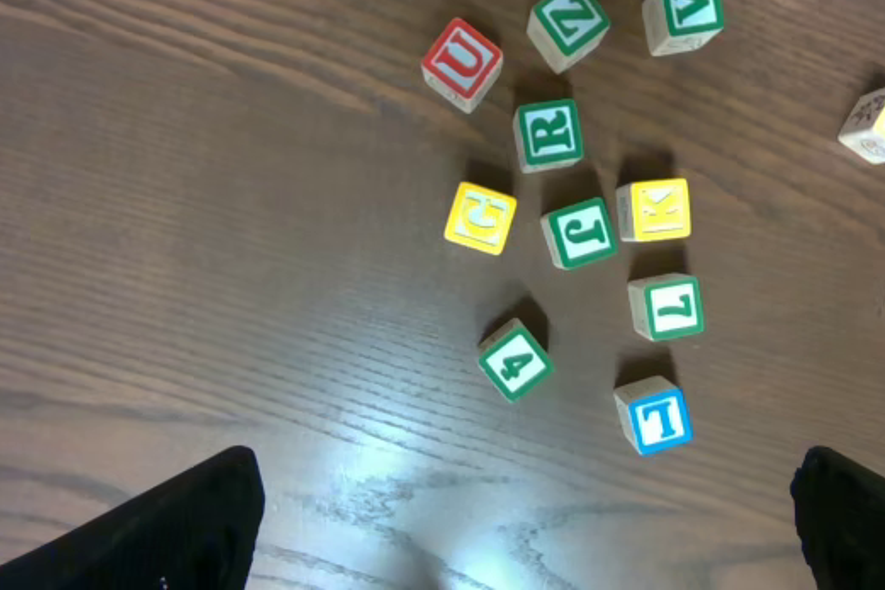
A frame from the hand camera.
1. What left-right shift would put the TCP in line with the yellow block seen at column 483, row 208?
20 mm to the left
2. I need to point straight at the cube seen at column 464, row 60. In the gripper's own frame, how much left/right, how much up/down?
29 mm to the left, 52 mm up
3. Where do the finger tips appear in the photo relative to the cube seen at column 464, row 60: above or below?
below
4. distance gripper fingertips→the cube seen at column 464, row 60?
227 mm
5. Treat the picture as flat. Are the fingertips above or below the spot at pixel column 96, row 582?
above
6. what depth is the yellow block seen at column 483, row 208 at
276 mm
